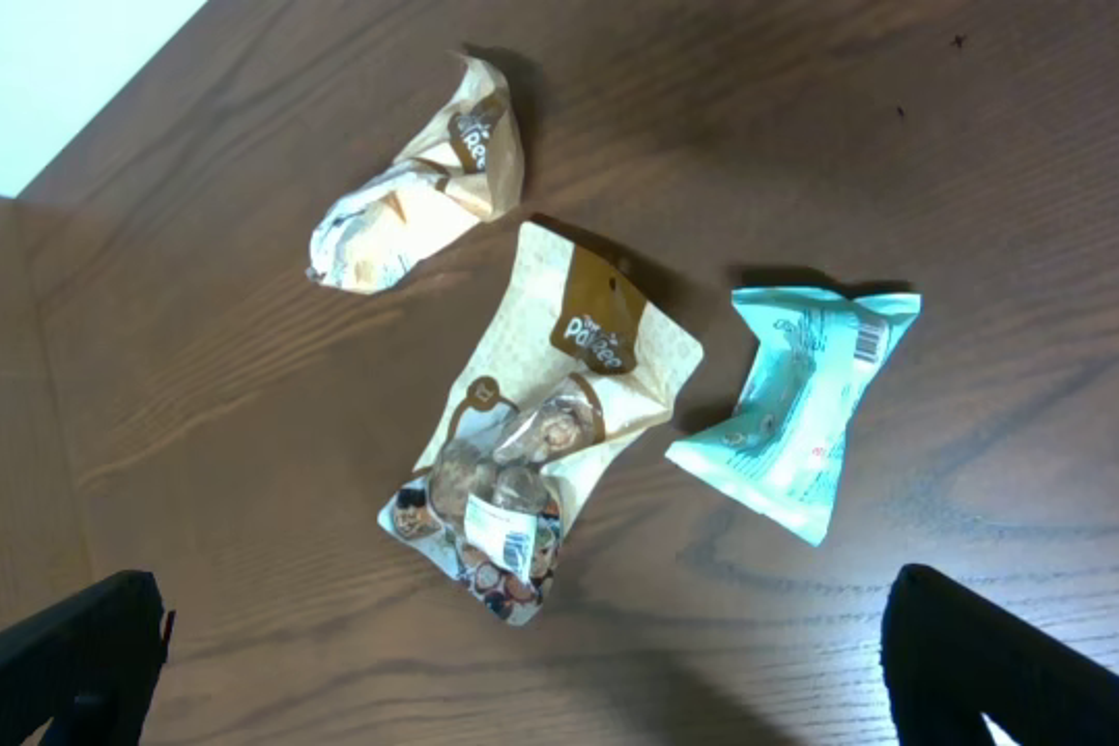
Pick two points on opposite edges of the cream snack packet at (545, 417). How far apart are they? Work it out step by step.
Physical span: about 20.8 cm
Endpoints: (460, 583), (620, 274)
Span in pixels = sqrt((620 - 460)^2 + (583 - 274)^2) = 348 px
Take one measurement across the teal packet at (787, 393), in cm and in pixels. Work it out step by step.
Physical span: about 11.1 cm
Endpoints: (742, 501), (830, 293)
Span in pixels = sqrt((830 - 742)^2 + (501 - 293)^2) = 226 px
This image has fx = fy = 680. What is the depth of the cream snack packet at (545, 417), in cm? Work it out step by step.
Distance from the camera = focal length * physical span / span in pixels = 680 * 20.8 / 348 = 40.6 cm
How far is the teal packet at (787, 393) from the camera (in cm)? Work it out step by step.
Distance from the camera = focal length * physical span / span in pixels = 680 * 11.1 / 226 = 33.4 cm
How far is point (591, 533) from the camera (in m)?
0.412
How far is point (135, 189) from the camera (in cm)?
64.1
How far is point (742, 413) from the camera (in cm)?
35.3
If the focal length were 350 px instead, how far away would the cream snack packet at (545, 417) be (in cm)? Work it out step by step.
Distance from the camera = focal length * physical span / span in pixels = 350 * 20.8 / 348 = 20.9 cm
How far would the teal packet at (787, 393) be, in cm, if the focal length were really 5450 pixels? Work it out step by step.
Distance from the camera = focal length * physical span / span in pixels = 5450 * 11.1 / 226 = 267.7 cm
